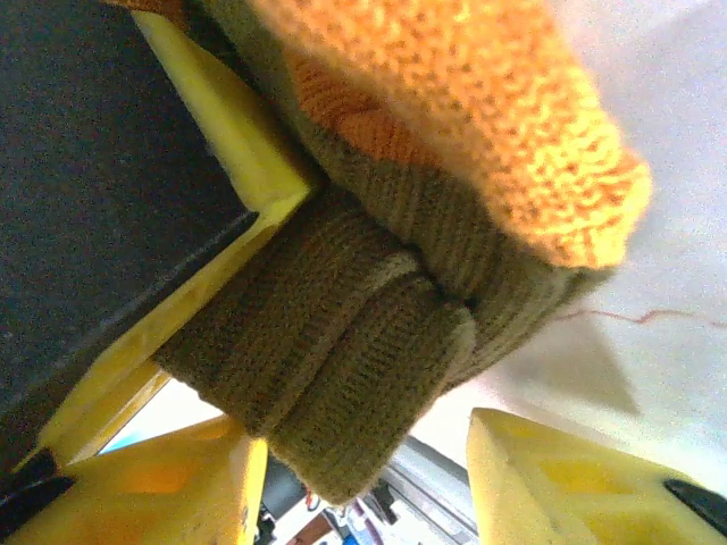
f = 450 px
Measured point to point, the surface at (194, 73) and the surface at (679, 461) are 8.9 cm apart.
From the camera's viewpoint, the farther of the surface at (251, 495) and the surface at (403, 470) is the surface at (403, 470).
The surface at (679, 461) appears at a camera distance of 6.8 cm.
The surface at (194, 73) is at a depth of 5.4 cm.
The surface at (367, 291) lies at roughly 6.1 cm from the camera.
